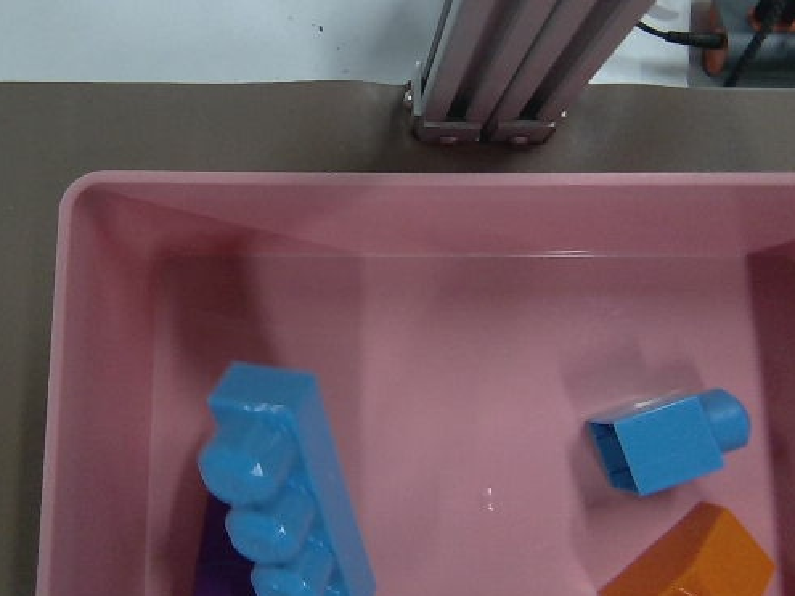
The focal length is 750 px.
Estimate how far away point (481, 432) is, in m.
0.34
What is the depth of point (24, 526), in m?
0.34
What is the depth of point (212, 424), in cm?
34.1
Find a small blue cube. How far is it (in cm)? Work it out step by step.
Location: (662, 442)
Opposite edges: (602, 462), (747, 414)
Size in pixels = sqrt((747 - 602)^2 + (462 - 414)^2) = 153 px
True size ≈ 6.2 cm
Depth = focal length * true size / size in pixels = 750 * 6.2 / 153 = 30.4 cm
